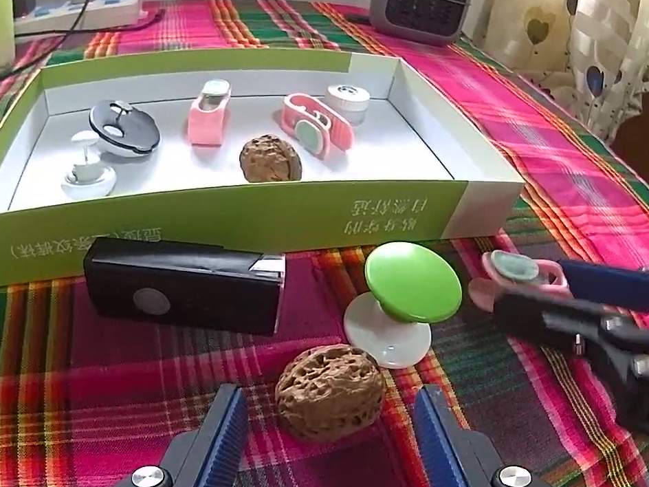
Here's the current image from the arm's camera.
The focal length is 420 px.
Determine whether the walnut at column 331, row 389 is wider than 5 centimeters. Answer yes or no.
No

I want the one farther from the camera, the green box at column 11, row 243 or the black round lid at column 117, row 122.
Between the green box at column 11, row 243 and the black round lid at column 117, row 122, the one lying at greater depth is the black round lid.

